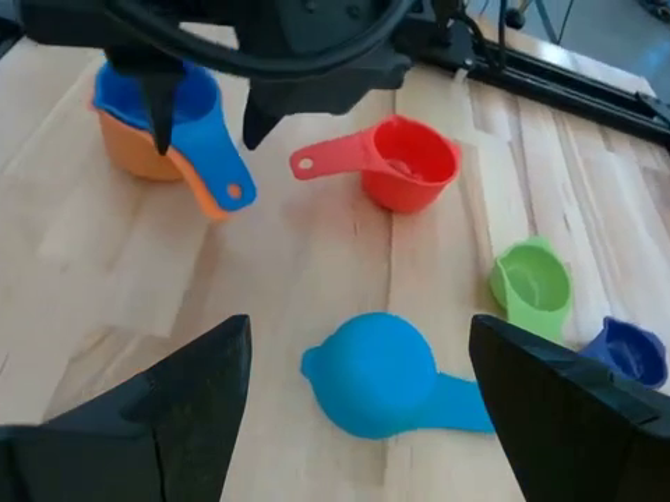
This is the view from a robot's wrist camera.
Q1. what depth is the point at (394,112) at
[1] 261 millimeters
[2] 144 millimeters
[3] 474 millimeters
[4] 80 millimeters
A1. 3

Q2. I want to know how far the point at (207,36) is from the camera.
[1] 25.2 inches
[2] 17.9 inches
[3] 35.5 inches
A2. 2

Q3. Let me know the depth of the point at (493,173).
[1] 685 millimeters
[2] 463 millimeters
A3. 2

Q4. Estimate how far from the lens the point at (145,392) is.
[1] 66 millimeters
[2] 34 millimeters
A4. 1

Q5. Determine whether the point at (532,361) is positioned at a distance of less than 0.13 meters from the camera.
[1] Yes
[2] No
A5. 1

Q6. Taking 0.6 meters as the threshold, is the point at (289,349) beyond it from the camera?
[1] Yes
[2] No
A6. 2

